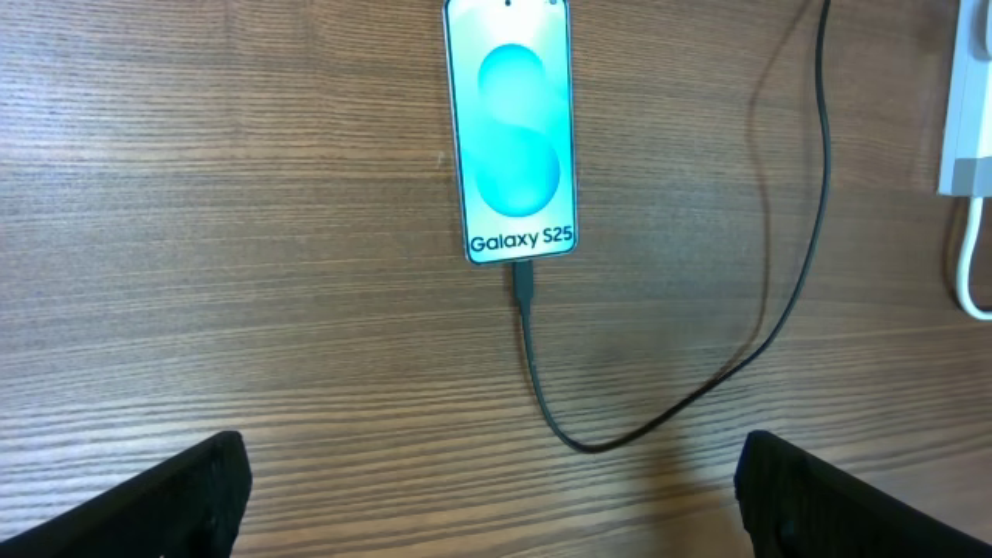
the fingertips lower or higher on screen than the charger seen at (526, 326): lower
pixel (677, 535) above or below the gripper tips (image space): below
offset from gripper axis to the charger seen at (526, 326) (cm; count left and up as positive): (-2, -10)
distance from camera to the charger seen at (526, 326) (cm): 32
